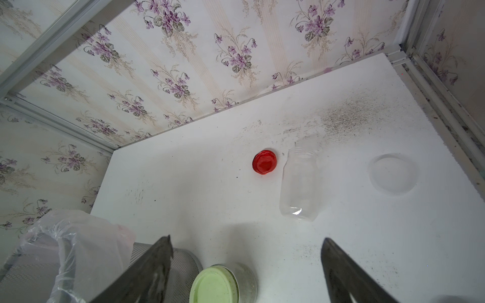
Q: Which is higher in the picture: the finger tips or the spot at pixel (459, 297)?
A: the finger tips
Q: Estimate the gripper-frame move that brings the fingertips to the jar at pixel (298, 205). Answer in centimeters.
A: 11.5 cm to the right / 17.3 cm down / 21.5 cm forward
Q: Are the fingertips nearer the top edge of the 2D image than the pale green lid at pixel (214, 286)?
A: yes
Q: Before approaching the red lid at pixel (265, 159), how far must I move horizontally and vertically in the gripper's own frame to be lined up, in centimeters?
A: 5.2 cm to the right / 13.2 cm down
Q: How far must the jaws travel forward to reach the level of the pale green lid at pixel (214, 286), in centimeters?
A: 9.1 cm
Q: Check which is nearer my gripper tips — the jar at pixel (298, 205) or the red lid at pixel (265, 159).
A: the jar
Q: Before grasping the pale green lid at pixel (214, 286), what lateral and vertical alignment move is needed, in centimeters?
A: 4.9 cm to the left / 21.9 cm down
